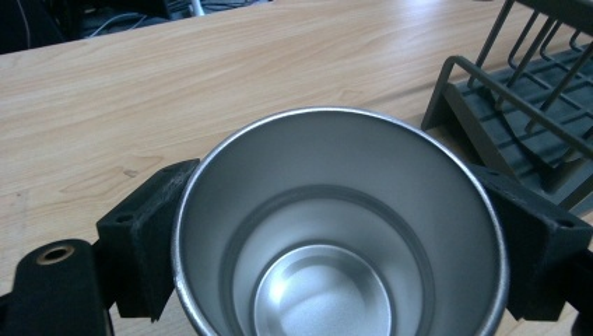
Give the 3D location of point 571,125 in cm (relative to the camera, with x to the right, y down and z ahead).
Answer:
(15.0, -2.4, 16.5)

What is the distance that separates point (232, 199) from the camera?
0.088 meters

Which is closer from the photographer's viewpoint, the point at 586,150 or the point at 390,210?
the point at 390,210

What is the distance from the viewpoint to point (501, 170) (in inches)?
6.47

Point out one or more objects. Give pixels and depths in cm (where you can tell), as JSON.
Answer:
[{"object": "wire rack", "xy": [530, 105]}, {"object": "steel cup", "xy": [336, 231], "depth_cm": 11.6}]

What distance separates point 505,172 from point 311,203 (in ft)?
0.397

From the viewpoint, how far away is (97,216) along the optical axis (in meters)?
0.175

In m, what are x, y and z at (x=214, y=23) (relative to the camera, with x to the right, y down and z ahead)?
(-0.088, -0.156, 0.325)

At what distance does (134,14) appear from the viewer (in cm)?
162.9

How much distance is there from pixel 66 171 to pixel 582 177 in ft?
1.003

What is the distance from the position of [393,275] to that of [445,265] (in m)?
0.024

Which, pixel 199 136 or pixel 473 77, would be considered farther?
pixel 199 136

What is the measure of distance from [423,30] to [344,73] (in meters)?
0.116

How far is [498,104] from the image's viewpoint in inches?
6.77

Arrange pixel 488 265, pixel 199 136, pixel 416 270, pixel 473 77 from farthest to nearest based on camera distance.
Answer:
pixel 199 136, pixel 473 77, pixel 416 270, pixel 488 265

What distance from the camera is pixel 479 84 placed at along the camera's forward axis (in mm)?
180

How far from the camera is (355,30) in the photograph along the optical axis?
0.310m

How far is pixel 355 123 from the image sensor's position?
8.6 centimetres
